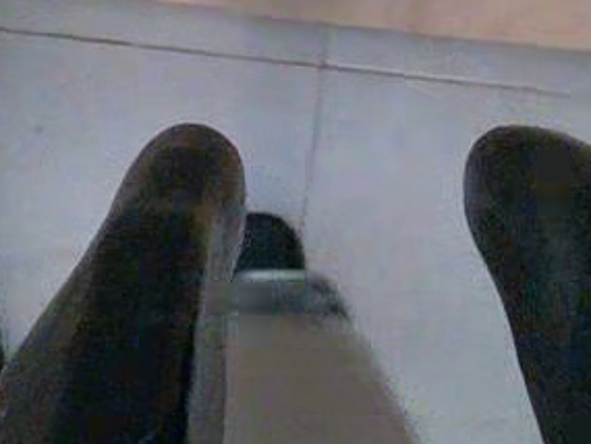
Question: Camera distance of pixel (175, 169)?
Answer: 8.6 centimeters.

Question: distance from camera to pixel (511, 54)?
Answer: Close to 59.7 centimeters.

Question: Looking at this photo, is pixel (426, 1) farther from the camera than pixel (274, 135)? Reply YES or NO.
Answer: NO

